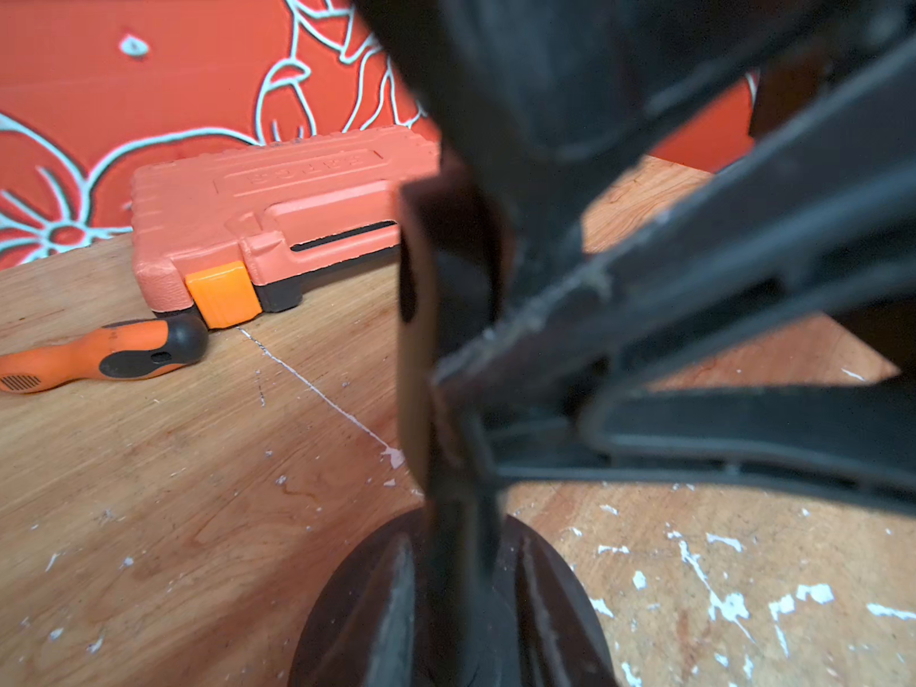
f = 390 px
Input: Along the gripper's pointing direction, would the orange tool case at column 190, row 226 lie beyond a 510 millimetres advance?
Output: no
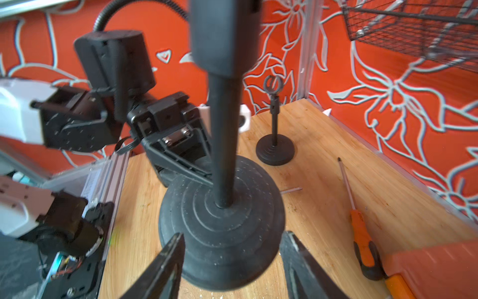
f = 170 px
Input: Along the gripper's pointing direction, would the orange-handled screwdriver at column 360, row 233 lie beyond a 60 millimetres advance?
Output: yes
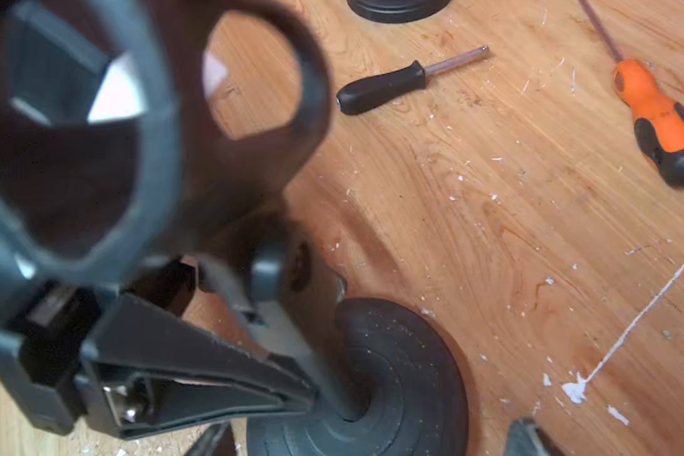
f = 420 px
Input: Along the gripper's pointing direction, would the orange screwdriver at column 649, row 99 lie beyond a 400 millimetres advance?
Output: no
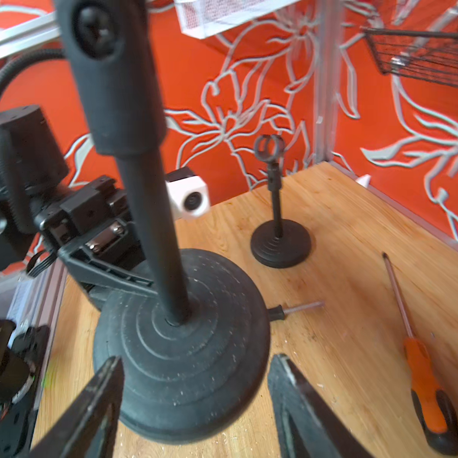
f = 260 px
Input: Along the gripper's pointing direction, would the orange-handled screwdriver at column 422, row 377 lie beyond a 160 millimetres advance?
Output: no
